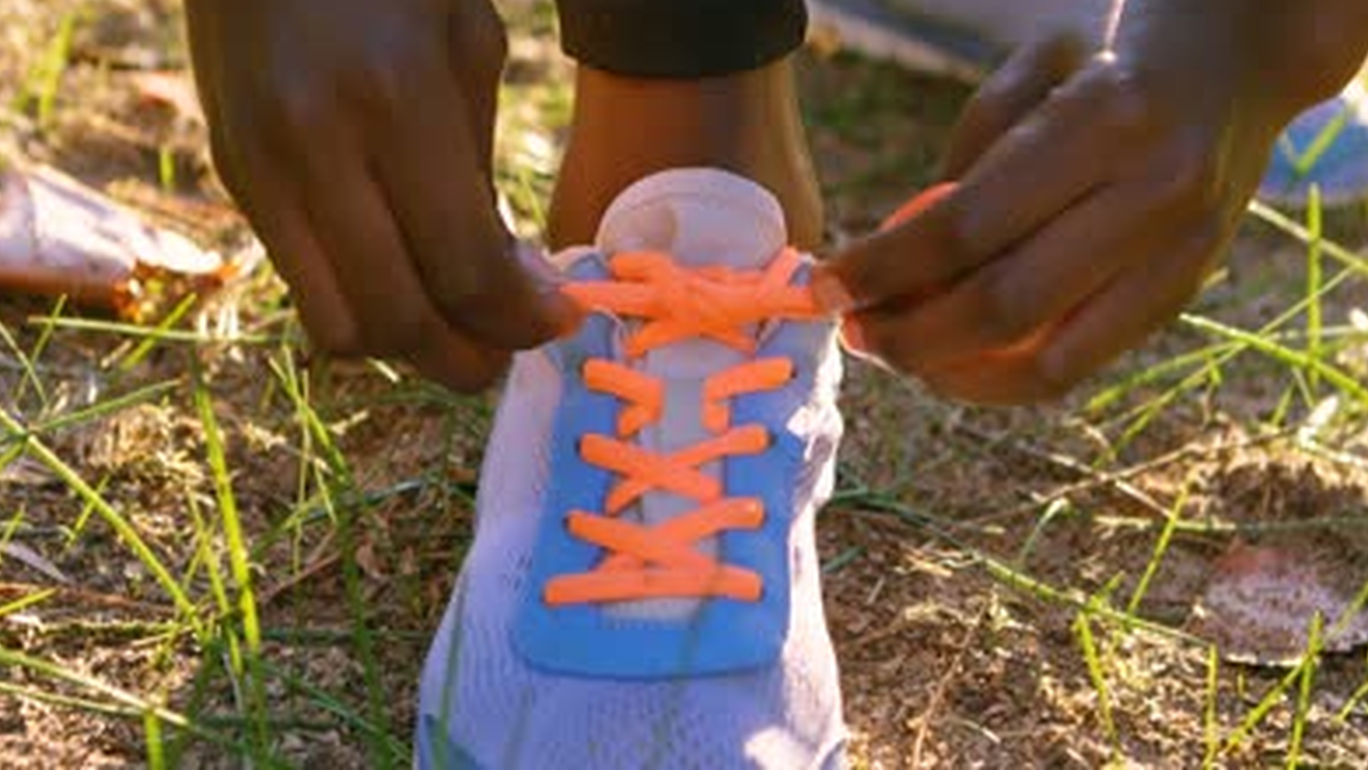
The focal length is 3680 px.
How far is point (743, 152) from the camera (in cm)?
121.1
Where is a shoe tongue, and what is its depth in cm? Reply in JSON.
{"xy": [687, 362], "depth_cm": 118.7}
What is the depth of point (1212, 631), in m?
1.239
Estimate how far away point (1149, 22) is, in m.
1.063
